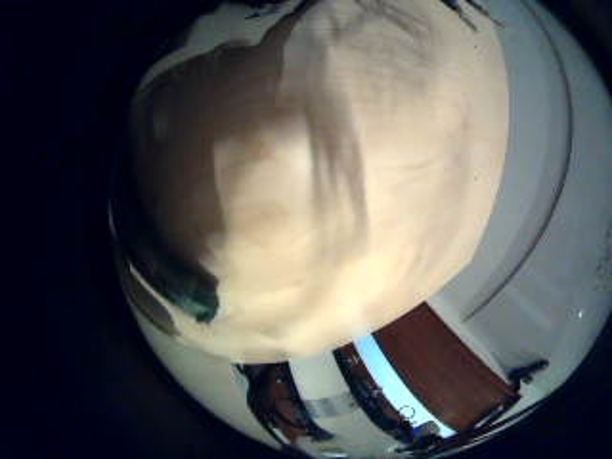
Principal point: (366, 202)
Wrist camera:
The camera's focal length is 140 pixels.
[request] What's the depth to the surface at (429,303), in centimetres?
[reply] I'd say 114.8 centimetres.
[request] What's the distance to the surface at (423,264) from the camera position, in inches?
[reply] 4.7 inches.
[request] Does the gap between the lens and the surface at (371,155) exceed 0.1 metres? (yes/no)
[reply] no
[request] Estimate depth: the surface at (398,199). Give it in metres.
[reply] It's roughly 0.072 metres from the lens.
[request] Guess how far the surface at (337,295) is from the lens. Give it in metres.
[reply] Looks like 0.081 metres.
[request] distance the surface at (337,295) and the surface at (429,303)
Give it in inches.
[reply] Just about 60.8 inches.
